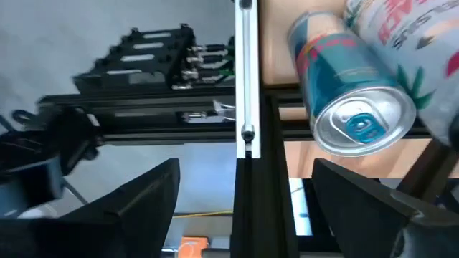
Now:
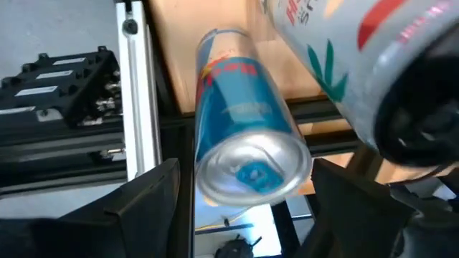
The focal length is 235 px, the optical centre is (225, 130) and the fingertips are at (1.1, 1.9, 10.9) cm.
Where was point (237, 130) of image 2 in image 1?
[352, 88]
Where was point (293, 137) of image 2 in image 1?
[401, 92]
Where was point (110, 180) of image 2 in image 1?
[187, 139]
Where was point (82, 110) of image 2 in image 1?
[173, 76]
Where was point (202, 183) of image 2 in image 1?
[316, 133]
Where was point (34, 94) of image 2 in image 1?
[137, 60]
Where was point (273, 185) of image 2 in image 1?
[376, 136]
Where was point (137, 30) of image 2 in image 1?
[251, 5]
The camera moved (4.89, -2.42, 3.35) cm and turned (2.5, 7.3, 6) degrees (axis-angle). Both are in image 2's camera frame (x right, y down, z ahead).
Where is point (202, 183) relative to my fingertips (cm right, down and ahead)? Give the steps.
In image 1: (316, 133)
Lens distortion: small
Corrected for the turn = (316, 133) rotated by (-2.5, -7.3, -6) degrees = (283, 135)
Parallax in x = 283 − 202 = 81 px
Pixels from centre = 283 − 225 = 58 px
Depth = (focal length × move right − pixels from centre × move ahead) / parallax = (235 × 4.89 − 58 × 3.35) / 81 = (1149.15 − 194.3) / 81 = 954.85 / 81 = 11.8 cm
Right of the camera = (x − centre x) × depth / focal length = (202 − 225) × 11.8 / 235 = -1.2 cm
Down from the camera = (y − centre y) × depth / focal length = (183 − 130) × 11.8 / 235 = 2.7 cm
From the fingertips = (right, down, depth) − fingertips = (-1.2, 2.7, 11.8) − (1.1, 1.9, 10.9) = (-2.3, 0.8, 0.9) cm
Is that point where the fingertips would close? maybe
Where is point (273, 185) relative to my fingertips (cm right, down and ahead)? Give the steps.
In image 1: (376, 136)
Lens distortion: small
Corrected for the turn = (376, 136) rotated by (-2.5, -7.3, -6) degrees = (337, 132)
Parallax in x = 337 − 273 = 64 px
Pixels from centre = 337 − 225 = 112 px
Depth = (focal length × move right − pixels from centre × move ahead) / parallax = (235 × 4.89 − 112 × 3.35) / 64 = (1149.15 − 375.2) / 64 = 773.95 / 64 = 12.1 cm
Right of the camera = (x − centre x) × depth / focal length = (273 − 225) × 12.1 / 235 = 2.5 cm
Down from the camera = (y − centre y) × depth / focal length = (185 − 130) × 12.1 / 235 = 2.8 cm
From the fingertips = (right, down, depth) − fingertips = (2.5, 2.8, 12.1) − (1.1, 1.9, 10.9) = (1.4, 0.9, 1.2) cm
Is that point where the fingertips would close? maybe
